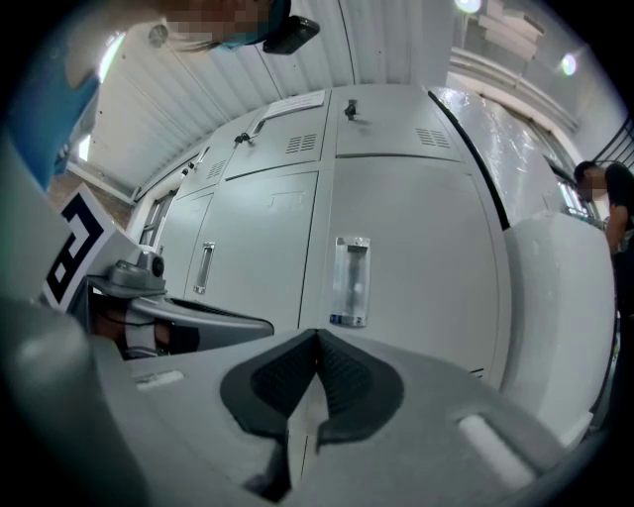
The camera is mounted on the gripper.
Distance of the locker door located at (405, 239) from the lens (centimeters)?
19.1 cm
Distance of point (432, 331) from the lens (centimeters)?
15.0 cm
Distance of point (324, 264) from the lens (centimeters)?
21.1 cm
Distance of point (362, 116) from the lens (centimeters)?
28.5 cm
